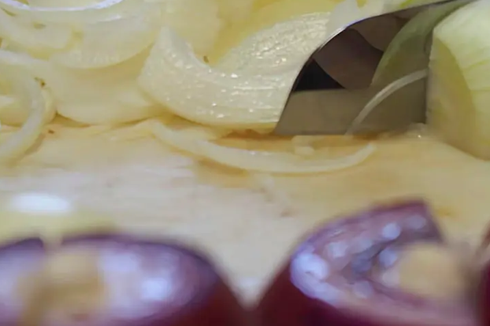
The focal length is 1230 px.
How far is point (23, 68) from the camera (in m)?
0.475
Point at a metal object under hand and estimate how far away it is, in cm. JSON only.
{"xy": [370, 74], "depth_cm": 46.5}
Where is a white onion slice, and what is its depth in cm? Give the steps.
Position in the image: (254, 156)
Endpoints: (154, 134), (364, 160)
Size in the image = sqrt((364 - 154)^2 + (160 - 134)^2) = 212 px
Physical size ≈ 7.6 cm
Distance = focal length * physical size / size in the image = 1230 * 7.6 / 212 = 44.1 cm
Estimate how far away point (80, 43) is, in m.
0.487
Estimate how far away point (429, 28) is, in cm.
47.0
